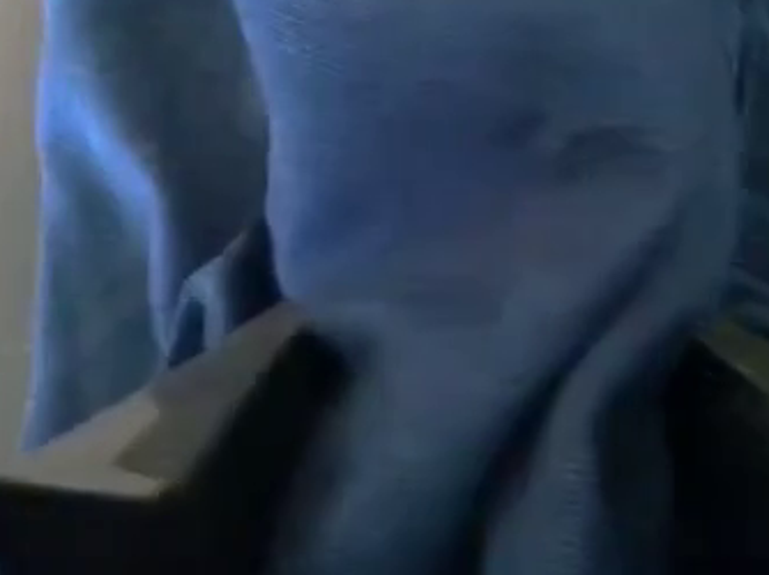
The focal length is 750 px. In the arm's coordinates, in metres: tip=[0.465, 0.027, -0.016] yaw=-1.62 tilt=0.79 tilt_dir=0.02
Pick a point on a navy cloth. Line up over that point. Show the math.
Navy cloth: at (484, 129)
Going straight down, the gripper lands at: (491, 336)
Offset right in the image ≈ 0.000 m
Offset up in the image ≈ 0.018 m
Image right, in the arm's axes = (cos(yaw), sin(yaw)) = (cos(-1.62), sin(-1.62)) = (-0.049, -0.999)
Image up, in the arm's axes = (-sin(yaw), cos(yaw)) = (0.999, -0.049)
Move = offset right × image right + offset up × image up = 0.000 × (-0.049, -0.999) + 0.018 × (0.999, -0.049) = (0.018, -0.001) m
Target = tip + move = (0.465, 0.027) + (0.018, -0.001) = (0.483, 0.026) m
Distance to move = √(0.018² + (-0.001)²) = 0.018 m
Lined up before moving (within 0.02 m)? 0.018 < 0.02, so yes
